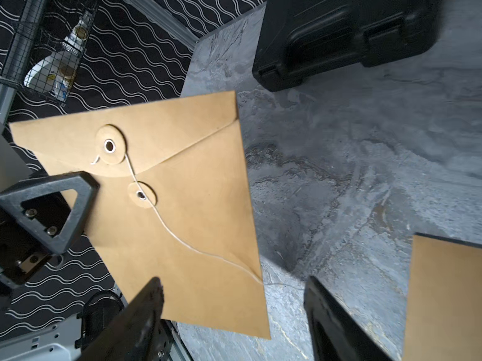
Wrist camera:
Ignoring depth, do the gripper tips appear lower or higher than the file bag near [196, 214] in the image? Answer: lower
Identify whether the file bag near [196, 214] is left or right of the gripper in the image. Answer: left
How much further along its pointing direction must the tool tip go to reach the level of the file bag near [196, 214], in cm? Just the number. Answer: 6.1
